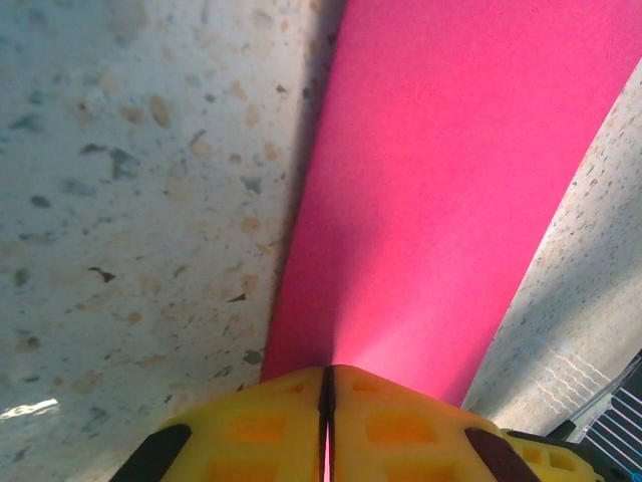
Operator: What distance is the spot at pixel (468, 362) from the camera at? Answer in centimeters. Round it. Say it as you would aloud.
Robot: fifteen centimetres
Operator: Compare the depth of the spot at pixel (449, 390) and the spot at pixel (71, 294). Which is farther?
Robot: the spot at pixel (449, 390)
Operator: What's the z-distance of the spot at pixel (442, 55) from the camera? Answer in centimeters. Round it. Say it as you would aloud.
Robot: six centimetres
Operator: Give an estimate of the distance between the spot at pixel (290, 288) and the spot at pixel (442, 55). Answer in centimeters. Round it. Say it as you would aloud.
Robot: five centimetres
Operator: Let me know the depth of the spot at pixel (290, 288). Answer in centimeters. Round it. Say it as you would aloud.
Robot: seven centimetres
